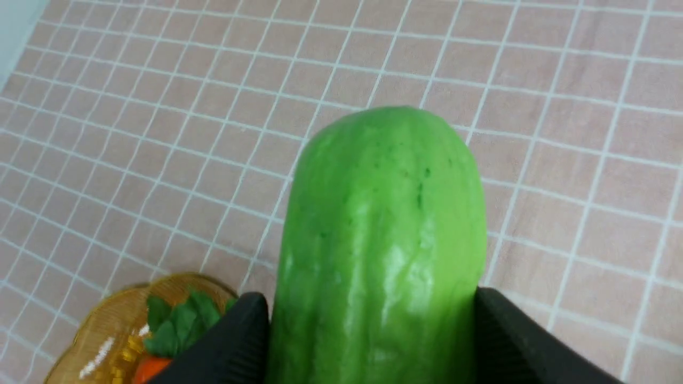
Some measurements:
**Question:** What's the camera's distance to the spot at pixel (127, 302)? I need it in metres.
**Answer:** 0.394 meters

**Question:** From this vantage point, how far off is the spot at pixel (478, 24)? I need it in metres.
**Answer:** 0.383 meters

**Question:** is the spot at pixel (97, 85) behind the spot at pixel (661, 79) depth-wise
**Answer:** yep

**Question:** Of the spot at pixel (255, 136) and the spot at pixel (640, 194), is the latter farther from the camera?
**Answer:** nope

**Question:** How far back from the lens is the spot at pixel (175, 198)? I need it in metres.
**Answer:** 0.448 meters

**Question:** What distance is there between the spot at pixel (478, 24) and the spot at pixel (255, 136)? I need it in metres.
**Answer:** 0.209 meters

